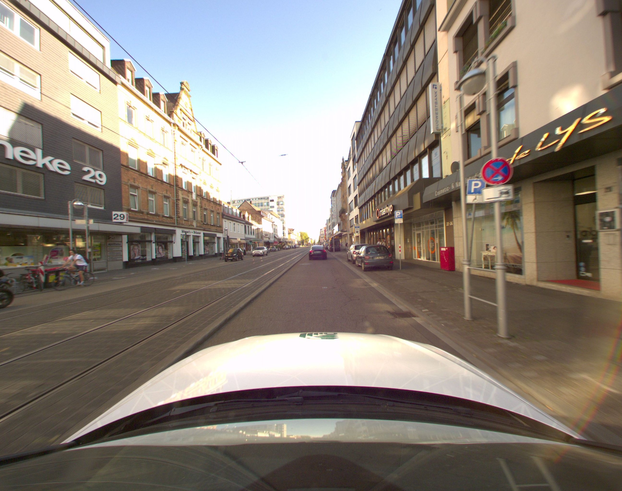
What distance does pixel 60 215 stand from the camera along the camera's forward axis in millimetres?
15135

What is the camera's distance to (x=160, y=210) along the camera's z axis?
2493 cm

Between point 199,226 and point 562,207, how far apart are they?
35.0 metres

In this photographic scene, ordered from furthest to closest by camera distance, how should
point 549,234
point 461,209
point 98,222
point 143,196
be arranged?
point 143,196 > point 98,222 > point 549,234 > point 461,209

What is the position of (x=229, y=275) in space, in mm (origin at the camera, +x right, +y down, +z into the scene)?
(-4569, 1625, 12332)

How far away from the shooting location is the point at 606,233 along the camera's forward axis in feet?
16.6

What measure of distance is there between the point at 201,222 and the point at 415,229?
28356 millimetres

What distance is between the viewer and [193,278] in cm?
1170

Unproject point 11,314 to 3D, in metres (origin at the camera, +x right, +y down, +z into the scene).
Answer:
(-7.65, 1.76, 5.86)

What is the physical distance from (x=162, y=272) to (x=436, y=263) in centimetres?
1891

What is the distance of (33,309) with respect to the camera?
6292 mm

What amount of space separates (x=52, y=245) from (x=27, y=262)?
5233mm

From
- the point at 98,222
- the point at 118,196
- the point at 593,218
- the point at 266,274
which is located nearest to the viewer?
the point at 593,218

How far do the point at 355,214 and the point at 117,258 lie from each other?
1204 inches

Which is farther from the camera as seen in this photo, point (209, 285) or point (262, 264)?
point (262, 264)

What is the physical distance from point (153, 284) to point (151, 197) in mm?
18284

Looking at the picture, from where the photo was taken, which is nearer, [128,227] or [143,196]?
[128,227]

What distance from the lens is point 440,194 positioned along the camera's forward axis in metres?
8.98

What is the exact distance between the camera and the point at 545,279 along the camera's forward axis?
675 cm

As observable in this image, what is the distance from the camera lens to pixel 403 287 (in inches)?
304

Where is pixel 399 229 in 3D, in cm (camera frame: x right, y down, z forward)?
(690, -123, 1917)

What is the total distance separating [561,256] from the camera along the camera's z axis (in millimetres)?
6760

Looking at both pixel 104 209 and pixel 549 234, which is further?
pixel 104 209
